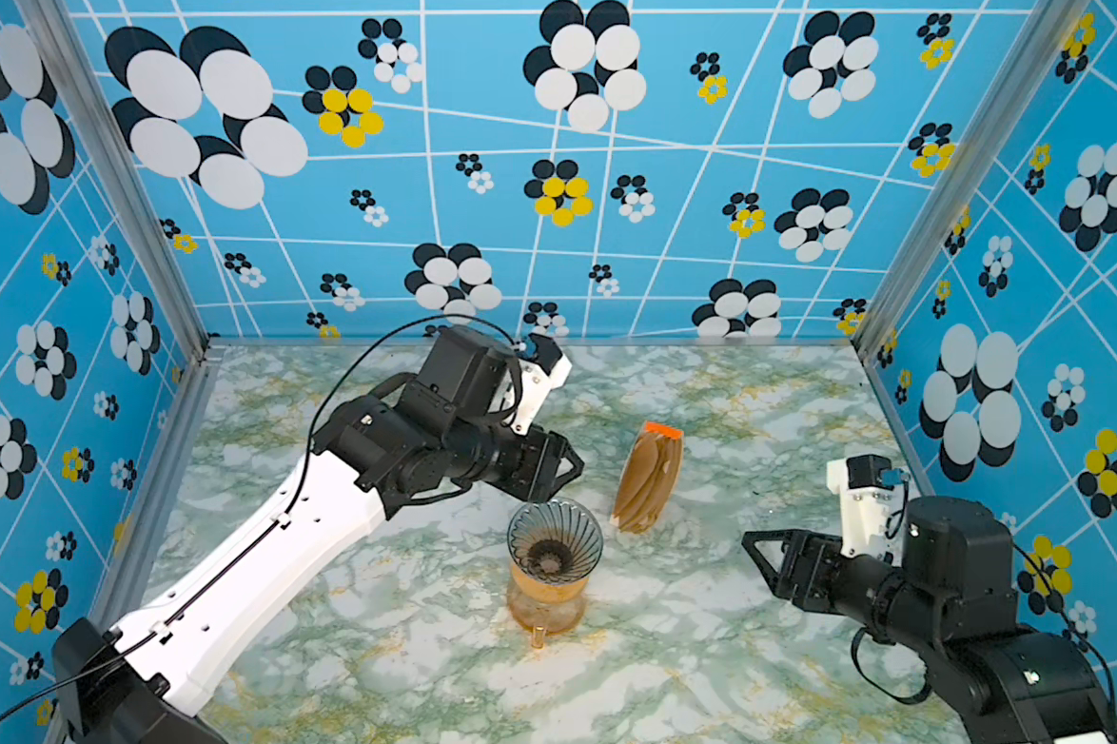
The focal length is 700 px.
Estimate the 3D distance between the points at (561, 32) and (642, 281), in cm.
43.4
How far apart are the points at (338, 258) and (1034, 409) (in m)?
1.005
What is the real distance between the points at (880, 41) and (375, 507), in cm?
86.7
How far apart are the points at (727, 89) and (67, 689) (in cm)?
96.7
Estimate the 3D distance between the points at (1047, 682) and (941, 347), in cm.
74.7
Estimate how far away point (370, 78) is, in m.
0.916
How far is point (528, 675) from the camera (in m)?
0.870
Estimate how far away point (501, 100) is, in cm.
94.4
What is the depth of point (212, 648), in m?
0.429
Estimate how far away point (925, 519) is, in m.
0.524
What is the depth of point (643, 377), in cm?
118.3
